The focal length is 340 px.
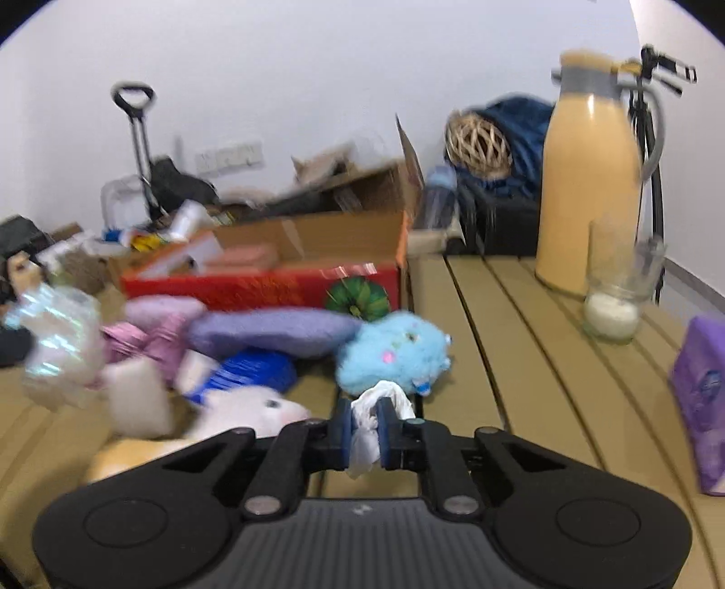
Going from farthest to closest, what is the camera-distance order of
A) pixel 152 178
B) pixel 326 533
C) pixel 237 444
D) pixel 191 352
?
pixel 152 178, pixel 191 352, pixel 237 444, pixel 326 533

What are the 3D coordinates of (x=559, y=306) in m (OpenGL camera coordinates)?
(0.221, 0.025, -0.337)

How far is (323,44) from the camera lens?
2.450 feet

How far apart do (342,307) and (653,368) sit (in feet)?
0.98

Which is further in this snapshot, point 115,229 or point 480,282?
point 115,229

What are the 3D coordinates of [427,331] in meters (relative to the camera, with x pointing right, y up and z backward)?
(0.045, -0.003, -0.242)

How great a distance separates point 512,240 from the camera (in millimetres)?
501

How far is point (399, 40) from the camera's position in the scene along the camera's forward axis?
72.5 centimetres

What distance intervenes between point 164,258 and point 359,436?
0.41 m

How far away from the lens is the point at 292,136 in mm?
911

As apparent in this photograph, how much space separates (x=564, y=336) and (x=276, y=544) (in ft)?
1.04

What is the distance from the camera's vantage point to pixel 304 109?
0.86m

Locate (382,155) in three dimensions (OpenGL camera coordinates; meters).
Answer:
(0.050, 0.489, -0.870)

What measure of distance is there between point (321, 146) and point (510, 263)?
74.4 cm

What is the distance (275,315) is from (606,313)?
0.30 m

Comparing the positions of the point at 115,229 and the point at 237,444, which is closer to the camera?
the point at 237,444

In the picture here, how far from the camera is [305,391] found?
25.0cm

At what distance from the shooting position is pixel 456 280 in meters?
0.41

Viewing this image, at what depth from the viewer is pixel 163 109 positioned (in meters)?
0.85

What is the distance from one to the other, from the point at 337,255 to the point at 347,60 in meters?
0.74

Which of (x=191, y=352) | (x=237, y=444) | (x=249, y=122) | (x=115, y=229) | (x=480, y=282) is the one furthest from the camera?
(x=115, y=229)

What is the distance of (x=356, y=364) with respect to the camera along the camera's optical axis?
227mm

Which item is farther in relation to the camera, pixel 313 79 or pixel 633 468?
pixel 313 79
